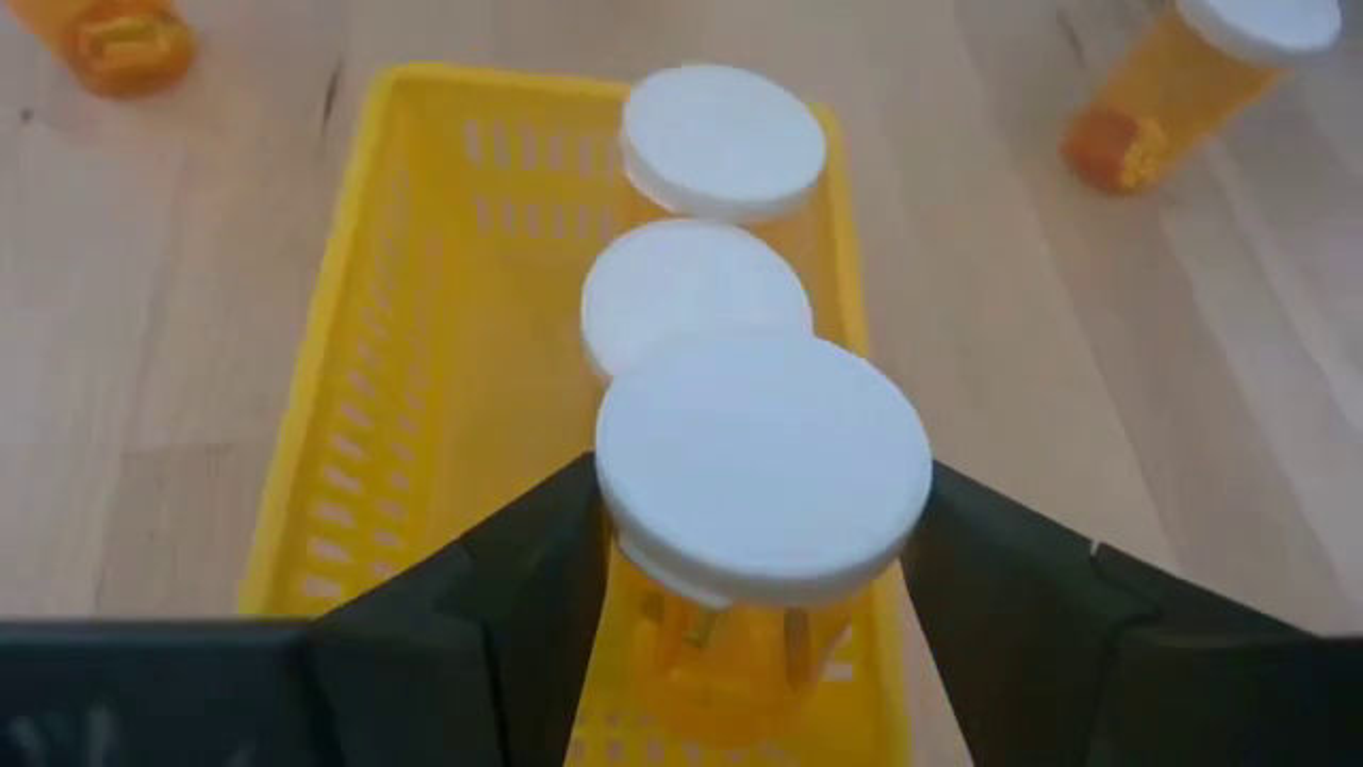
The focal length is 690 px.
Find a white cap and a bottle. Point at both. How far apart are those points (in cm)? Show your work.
White cap: pixel (763, 457), depth ≈ 9.2 cm
Bottle: pixel (1219, 50), depth ≈ 20.3 cm
Gap across the image ≈ 18.4 cm
Depth gap = 20.3 − 9.2 = 11.1 cm
Straight-line distance = √(gap across the image² + depth gap²) = √(18.4² + 11.1²) = 21.5 cm
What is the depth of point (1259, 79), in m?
0.206
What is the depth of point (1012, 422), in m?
0.209
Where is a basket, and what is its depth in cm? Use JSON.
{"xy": [441, 405], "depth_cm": 18.5}
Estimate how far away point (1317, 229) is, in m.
0.260
